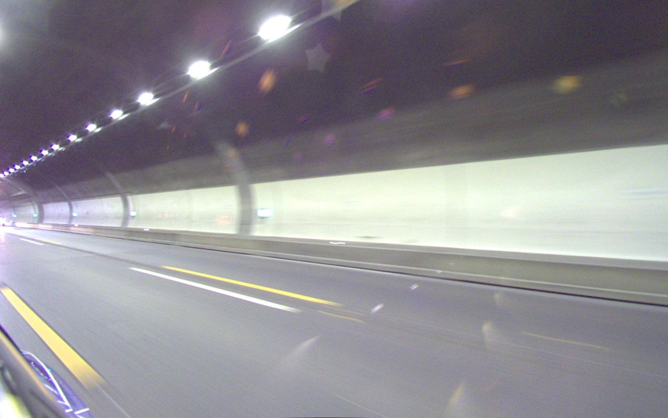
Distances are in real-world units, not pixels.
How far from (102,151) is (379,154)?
2433cm

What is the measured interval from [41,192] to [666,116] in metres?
64.2

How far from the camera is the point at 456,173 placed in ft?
40.3

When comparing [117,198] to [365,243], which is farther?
[117,198]

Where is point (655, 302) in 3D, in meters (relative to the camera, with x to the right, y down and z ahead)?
(4.79, 1.35, 5.09)

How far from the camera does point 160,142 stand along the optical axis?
865 inches

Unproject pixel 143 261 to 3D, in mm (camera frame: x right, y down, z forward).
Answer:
(-7297, 2050, 13702)

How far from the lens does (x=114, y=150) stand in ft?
86.0

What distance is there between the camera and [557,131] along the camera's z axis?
32.5 ft

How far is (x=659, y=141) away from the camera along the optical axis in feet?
28.7

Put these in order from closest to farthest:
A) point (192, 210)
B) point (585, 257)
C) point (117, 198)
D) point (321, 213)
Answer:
point (585, 257), point (321, 213), point (192, 210), point (117, 198)

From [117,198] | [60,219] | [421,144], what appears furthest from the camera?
[60,219]

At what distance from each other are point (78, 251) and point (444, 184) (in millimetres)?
18260

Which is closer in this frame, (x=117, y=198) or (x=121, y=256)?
(x=121, y=256)

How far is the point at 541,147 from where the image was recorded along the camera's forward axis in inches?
409

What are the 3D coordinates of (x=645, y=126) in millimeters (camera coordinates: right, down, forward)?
(8017, -1983, 8785)

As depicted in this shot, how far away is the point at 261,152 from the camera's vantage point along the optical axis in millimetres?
17732

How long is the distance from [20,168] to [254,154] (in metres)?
40.4

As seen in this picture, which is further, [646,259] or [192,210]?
[192,210]

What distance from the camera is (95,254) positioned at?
16076 mm

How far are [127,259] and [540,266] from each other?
593 inches

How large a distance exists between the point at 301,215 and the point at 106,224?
29.5 metres

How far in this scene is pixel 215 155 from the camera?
20256mm
